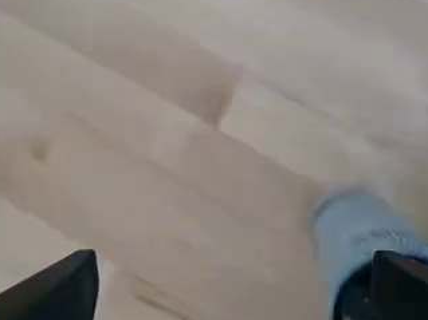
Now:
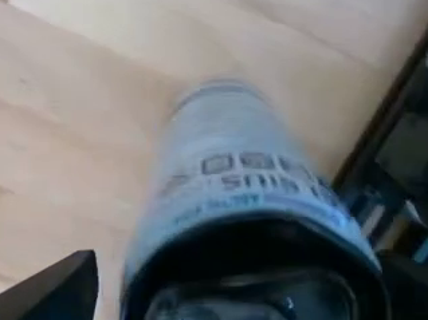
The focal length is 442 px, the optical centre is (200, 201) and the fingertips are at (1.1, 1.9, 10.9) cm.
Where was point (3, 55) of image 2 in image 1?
[207, 160]
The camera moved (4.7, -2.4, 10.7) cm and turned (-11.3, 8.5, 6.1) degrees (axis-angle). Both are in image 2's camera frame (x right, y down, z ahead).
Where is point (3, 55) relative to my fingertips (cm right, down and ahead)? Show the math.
Match in image 1: (207, 160)
Lens distortion: small
Corrected for the turn = (207, 160) rotated by (11.3, -8.5, -6.1) degrees = (131, 71)
Parallax in x = 131 - 3 = 128 px
Pixels from centre = 131 - 200 = -69 px
Depth = (focal length × move right - pixels from centre × move ahead) / parallax = (442 × 4.7 - (-69) × 10.7) / 128 = (2077.4 - (-738.3)) / 128 = 2815.7 / 128 = 22.0 cm
Right of the camera = (x - centre x) × depth / focal length = (3 - 200) × 22.0 / 442 = -9.8 cm
Down from the camera = (y - centre y) × depth / focal length = (55 - 201) × 22.0 / 442 = -7.3 cm
From the fingertips = (right, down, depth) - fingertips = (-9.8, -7.3, 22.0) - (1.1, 1.9, 10.9) = (-10.9, -9.2, 11.1) cm
Between the fingers? no
